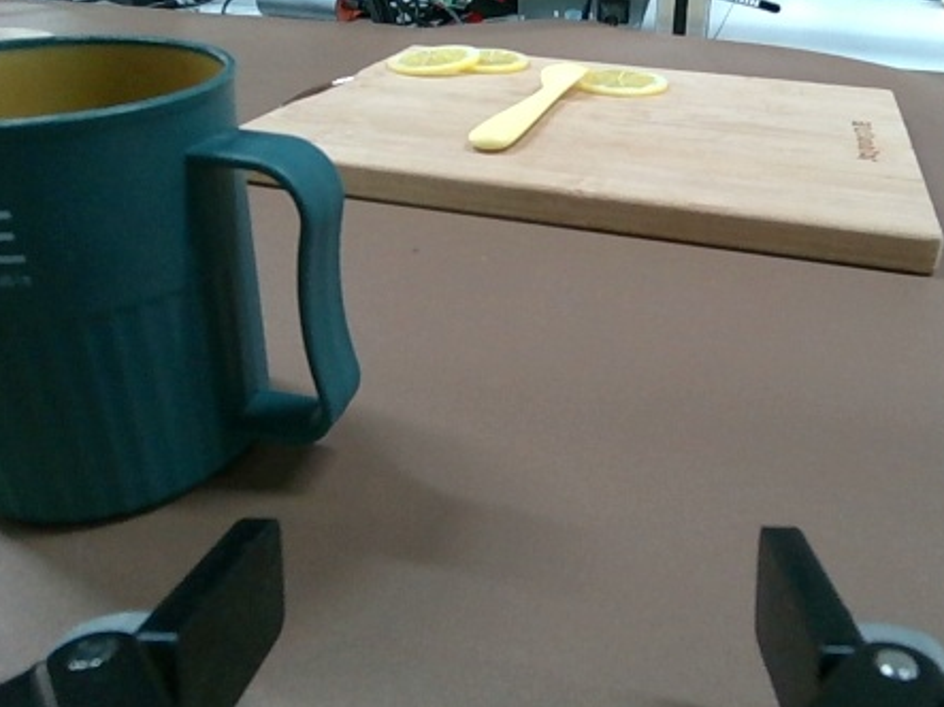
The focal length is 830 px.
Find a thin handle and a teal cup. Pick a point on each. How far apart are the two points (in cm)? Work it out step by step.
Thin handle: pixel (280, 414), depth ≈ 20.3 cm
Teal cup: pixel (77, 318), depth ≈ 16.7 cm
Difference across the image ≈ 3.9 cm
Depth difference = 20.3 - 16.7 = 3.6 cm
Straight-line distance = sqrt(difference across the image^2 + depth difference^2) = sqrt(3.9^2 + 3.6^2) = 5.3 cm
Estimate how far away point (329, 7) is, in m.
0.807
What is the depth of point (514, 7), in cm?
87.6
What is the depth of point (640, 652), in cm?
16.4
